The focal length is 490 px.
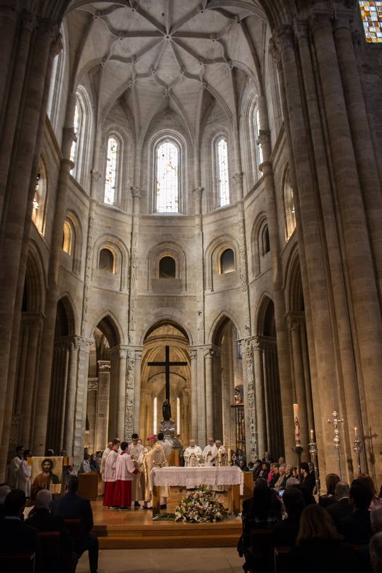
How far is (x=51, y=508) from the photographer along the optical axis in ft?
22.1

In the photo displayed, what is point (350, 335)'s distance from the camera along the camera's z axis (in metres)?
12.5

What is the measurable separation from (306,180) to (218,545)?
997 cm

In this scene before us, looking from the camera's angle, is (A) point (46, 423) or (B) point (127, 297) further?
(B) point (127, 297)

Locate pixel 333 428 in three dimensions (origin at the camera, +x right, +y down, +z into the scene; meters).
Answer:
(3.51, 3.48, 12.02)

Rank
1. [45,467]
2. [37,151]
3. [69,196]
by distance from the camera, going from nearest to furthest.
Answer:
1. [45,467]
2. [37,151]
3. [69,196]

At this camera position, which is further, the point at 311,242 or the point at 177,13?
the point at 177,13

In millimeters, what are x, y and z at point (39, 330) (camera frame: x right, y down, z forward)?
(-5717, 1649, 18516)

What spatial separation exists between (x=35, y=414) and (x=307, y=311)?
10.7 m

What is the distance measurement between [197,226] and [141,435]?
14.4 metres

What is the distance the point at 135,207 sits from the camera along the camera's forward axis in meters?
26.7

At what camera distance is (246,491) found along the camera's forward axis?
13.7 meters

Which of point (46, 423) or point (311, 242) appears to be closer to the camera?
point (311, 242)

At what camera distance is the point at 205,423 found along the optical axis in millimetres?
23172

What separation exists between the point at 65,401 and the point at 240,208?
12.7 m

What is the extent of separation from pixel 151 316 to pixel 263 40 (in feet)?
47.2

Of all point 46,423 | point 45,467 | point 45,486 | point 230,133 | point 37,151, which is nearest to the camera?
point 45,486

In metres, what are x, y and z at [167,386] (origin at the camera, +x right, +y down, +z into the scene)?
(-1.21, 5.18, 25.44)

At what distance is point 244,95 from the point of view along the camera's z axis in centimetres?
2644

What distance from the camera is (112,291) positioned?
2456 cm

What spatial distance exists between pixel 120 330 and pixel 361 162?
14593 mm

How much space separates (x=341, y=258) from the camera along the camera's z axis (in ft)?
43.3

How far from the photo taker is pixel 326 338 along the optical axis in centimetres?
1275
